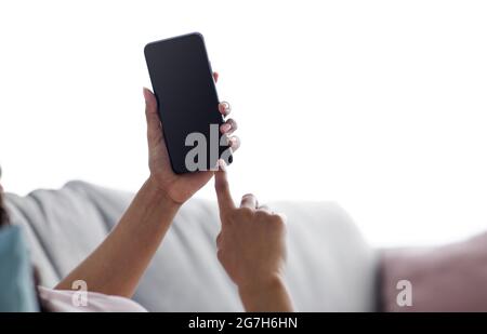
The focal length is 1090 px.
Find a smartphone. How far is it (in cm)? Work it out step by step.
Location: (187, 103)
Opposite edges: (172, 38), (202, 169)
Size in pixels = √((202 - 172)² + (169 - 38)²) = 134 px
Actual size ≈ 15.5 cm
Distance = focal length · actual size / size in pixels = 1090 · 15.5 / 134 = 126.1 cm
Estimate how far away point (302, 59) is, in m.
1.854
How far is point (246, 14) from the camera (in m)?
1.829
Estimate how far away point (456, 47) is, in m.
1.844
